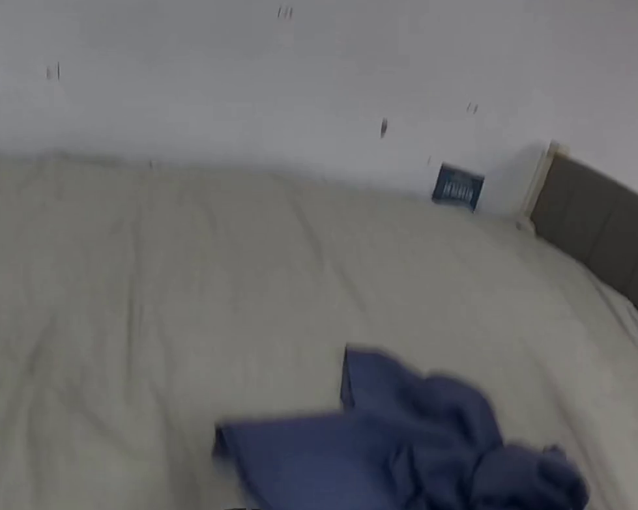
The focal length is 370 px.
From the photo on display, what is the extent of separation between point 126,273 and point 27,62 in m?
0.978

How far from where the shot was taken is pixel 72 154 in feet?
3.124

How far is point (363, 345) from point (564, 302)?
531mm

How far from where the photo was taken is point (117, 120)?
37.48 inches

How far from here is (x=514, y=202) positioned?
1.292 metres

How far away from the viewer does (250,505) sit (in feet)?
0.629

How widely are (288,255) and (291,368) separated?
0.224 meters

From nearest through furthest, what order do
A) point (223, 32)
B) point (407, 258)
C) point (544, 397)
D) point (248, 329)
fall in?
point (248, 329) < point (544, 397) < point (407, 258) < point (223, 32)

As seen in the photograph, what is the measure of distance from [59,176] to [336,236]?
0.618 metres

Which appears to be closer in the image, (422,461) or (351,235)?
(422,461)

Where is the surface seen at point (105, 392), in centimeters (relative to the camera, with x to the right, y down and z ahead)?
(-16.4, 10.1, 23.8)

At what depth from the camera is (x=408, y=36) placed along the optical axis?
3.275 ft

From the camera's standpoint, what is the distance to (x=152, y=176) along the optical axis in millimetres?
767

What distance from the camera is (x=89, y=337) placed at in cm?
28.5

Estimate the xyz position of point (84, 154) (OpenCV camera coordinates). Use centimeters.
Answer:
(-68.3, -34.6, 96.7)

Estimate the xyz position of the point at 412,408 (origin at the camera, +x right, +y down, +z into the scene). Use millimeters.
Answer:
(85, 127, 296)

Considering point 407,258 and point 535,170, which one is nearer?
point 407,258

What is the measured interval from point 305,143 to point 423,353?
2.766 feet

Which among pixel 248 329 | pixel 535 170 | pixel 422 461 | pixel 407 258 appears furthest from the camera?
pixel 535 170

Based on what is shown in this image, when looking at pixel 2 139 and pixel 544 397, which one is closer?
pixel 544 397

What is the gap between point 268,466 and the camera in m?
0.204

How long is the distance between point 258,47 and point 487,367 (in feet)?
3.157

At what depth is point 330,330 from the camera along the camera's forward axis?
383 millimetres
